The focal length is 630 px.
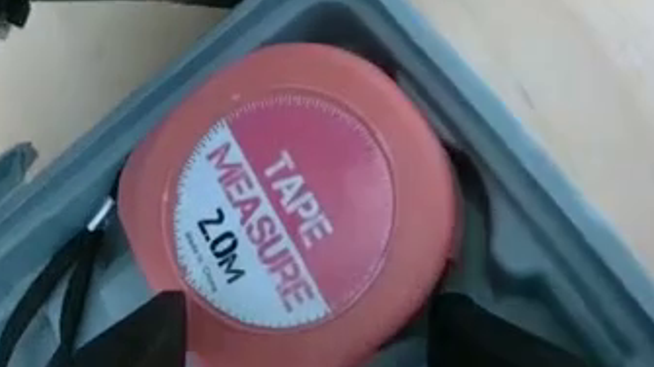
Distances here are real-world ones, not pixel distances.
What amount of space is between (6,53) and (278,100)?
0.351ft

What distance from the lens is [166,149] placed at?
0.116m

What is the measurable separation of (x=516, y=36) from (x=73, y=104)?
0.359ft

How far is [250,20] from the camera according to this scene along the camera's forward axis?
126mm

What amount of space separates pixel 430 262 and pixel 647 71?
5.5 cm

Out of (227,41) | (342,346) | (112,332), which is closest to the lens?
(112,332)

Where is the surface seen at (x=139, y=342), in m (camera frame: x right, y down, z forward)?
(-0.024, 0.021, 0.079)

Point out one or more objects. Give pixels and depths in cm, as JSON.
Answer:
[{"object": "red tape measure", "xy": [287, 233], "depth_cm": 10.6}]

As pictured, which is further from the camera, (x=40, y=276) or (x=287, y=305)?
(x=40, y=276)

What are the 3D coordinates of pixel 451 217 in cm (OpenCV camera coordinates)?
(1.9, 0.6, 10.5)

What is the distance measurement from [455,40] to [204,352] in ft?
0.259

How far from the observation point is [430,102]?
4.70 inches

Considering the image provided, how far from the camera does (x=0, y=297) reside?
146 mm

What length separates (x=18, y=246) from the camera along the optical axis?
0.456 feet

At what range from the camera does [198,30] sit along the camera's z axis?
15.4 cm

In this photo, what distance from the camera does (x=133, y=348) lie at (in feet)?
0.251

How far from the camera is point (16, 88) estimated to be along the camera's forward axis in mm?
170

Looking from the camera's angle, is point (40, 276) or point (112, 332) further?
point (40, 276)
